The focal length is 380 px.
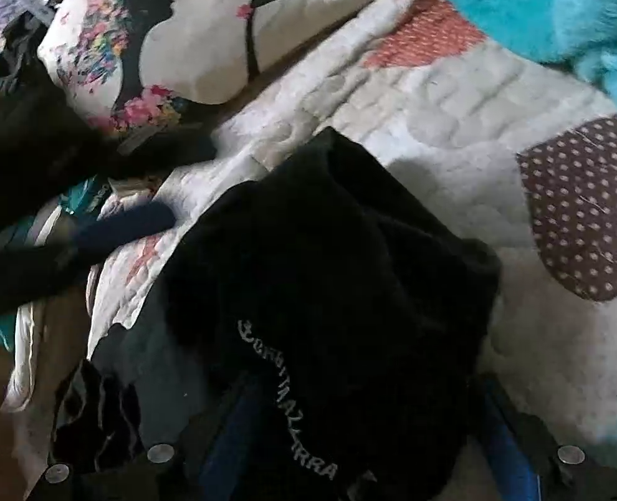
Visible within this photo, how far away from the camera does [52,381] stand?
61.0cm

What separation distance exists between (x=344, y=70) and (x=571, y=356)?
0.726 ft

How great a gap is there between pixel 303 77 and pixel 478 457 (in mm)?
303

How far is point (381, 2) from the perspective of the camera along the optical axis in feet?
0.937

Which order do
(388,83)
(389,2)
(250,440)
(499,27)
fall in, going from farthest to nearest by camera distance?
(389,2)
(388,83)
(499,27)
(250,440)

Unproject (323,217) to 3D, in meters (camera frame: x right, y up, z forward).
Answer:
(0.005, 0.011, 0.122)

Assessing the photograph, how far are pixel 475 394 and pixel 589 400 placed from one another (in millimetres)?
34

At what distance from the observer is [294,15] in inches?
11.90

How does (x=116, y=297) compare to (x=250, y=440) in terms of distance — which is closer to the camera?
(x=250, y=440)

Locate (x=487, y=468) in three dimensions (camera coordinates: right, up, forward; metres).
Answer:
(0.051, -0.064, 0.090)

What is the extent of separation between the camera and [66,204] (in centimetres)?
54.1

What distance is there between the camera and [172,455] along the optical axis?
0.244 ft

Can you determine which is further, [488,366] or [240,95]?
[240,95]

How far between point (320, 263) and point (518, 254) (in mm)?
68

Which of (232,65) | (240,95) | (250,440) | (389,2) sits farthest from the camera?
(240,95)

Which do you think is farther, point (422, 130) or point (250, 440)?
point (422, 130)

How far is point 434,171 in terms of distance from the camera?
0.536 ft

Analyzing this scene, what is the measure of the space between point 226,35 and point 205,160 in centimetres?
25.1

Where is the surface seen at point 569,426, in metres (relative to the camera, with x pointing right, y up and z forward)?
(0.071, -0.049, 0.080)

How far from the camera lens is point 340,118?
0.232 meters

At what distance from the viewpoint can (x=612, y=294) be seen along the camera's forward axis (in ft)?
0.287

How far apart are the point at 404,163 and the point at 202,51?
25.7 cm

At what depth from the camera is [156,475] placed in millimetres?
68
